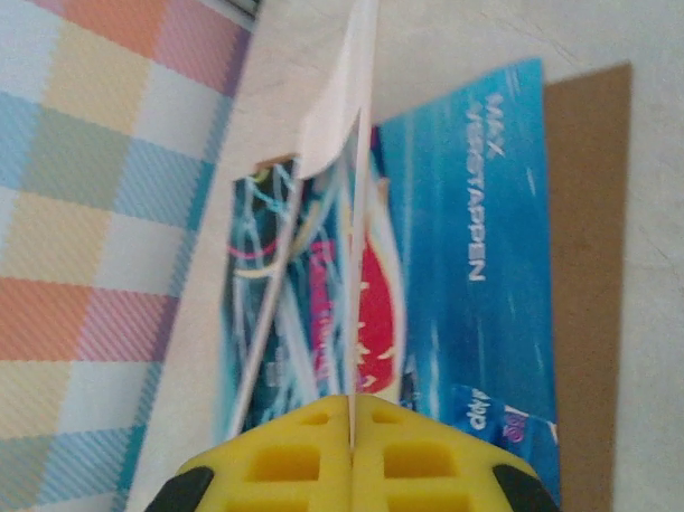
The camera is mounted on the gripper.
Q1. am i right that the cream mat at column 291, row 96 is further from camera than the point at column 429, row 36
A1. yes

